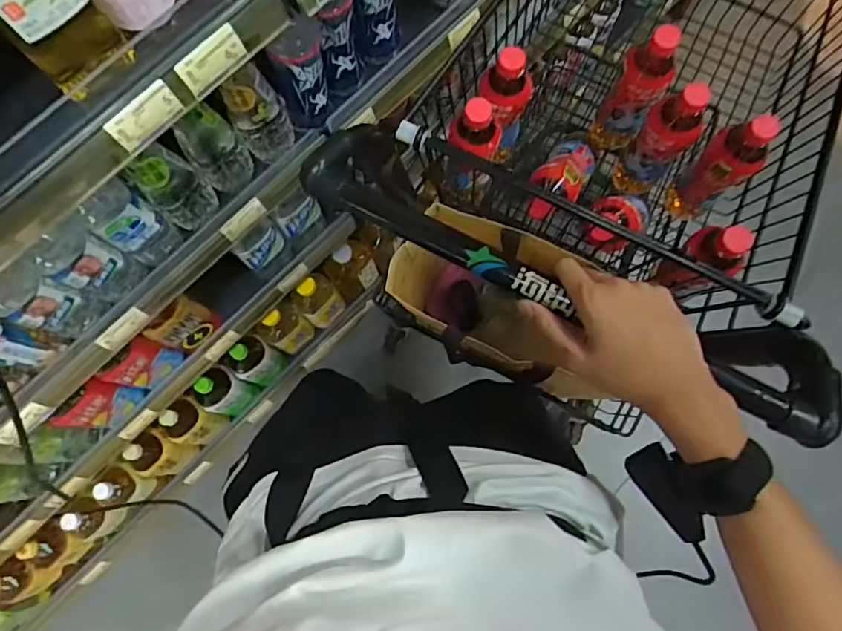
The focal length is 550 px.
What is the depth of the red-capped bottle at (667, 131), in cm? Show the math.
Edges: (709, 87), (614, 186)
Real size: about 17.5 cm
Apparent size = sqrt((709 - 614)^2 + (186 - 87)^2) = 137 px
Distance = focal length * real size / apparent size = 550 * 17.5 / 137 = 70.3 cm
